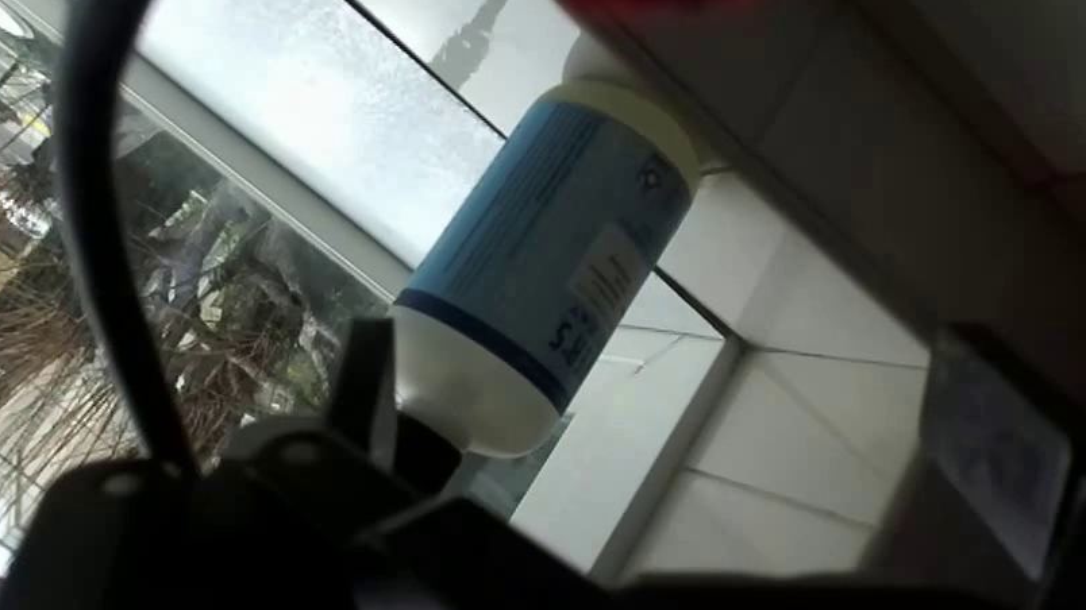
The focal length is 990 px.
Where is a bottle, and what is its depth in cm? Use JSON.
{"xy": [543, 270], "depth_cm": 30.5}
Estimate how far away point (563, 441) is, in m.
0.53
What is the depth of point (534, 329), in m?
0.30
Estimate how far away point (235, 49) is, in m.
0.53
